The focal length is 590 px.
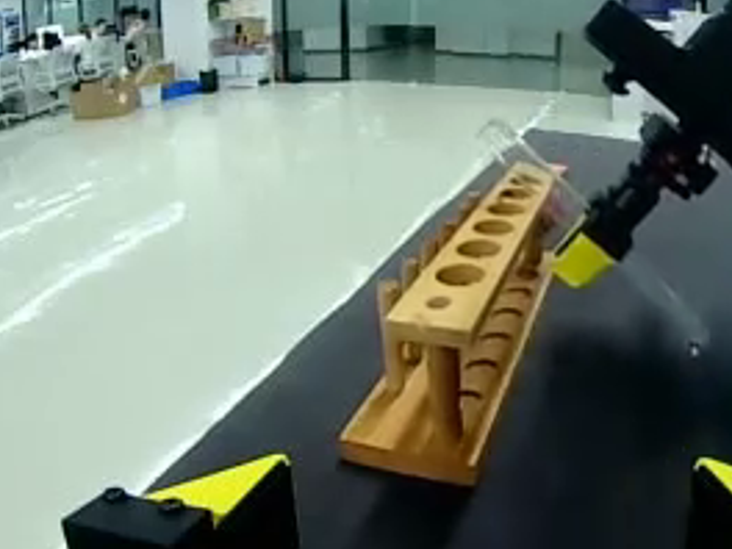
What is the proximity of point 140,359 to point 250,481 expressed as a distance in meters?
2.008

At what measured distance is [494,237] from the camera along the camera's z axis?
313 millimetres

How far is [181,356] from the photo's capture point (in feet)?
6.359

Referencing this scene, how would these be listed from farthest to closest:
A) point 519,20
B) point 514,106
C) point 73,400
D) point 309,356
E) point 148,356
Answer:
point 519,20 > point 514,106 > point 148,356 > point 73,400 > point 309,356

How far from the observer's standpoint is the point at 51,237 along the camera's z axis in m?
3.085

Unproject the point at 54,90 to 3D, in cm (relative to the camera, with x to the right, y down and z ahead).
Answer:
(-376.6, -201.9, 589.4)

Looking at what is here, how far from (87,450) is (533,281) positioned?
1541 mm

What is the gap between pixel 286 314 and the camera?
215.1 cm

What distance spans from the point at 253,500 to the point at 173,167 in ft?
13.893

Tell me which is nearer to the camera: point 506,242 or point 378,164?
point 506,242

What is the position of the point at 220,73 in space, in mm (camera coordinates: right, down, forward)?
(-1738, -2210, 6236)

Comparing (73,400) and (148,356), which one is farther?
(148,356)

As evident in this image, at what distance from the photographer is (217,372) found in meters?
1.847

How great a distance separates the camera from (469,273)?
28.0 centimetres

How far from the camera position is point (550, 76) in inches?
202.07

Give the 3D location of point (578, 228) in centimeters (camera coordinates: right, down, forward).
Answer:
(12.2, -2.7, 32.2)

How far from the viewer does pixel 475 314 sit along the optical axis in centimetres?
24.1

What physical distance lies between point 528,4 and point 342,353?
596.8 centimetres

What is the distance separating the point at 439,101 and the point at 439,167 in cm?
148.1

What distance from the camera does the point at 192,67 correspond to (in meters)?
6.277

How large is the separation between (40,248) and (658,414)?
133.22 inches

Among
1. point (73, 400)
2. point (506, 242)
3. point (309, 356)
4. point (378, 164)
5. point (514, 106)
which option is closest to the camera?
point (506, 242)

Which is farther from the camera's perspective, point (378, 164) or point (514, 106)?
point (514, 106)
